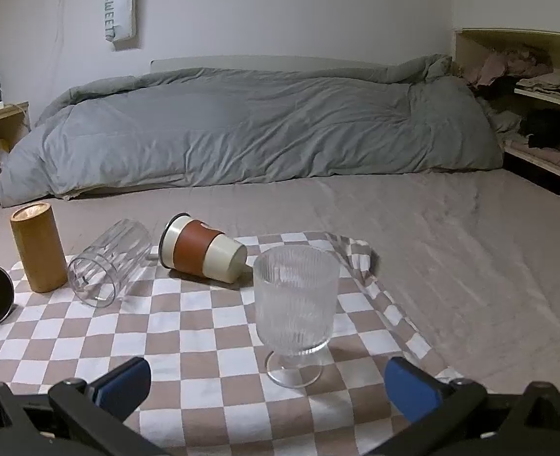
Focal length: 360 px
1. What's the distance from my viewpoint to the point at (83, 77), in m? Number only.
1.23
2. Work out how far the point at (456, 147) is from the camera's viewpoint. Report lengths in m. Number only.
1.22
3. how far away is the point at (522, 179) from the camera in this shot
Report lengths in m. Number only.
1.21
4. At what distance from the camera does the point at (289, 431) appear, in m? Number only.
0.29
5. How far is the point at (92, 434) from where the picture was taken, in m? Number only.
0.06
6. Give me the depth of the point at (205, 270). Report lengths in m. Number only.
0.46
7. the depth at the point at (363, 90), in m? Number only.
1.32
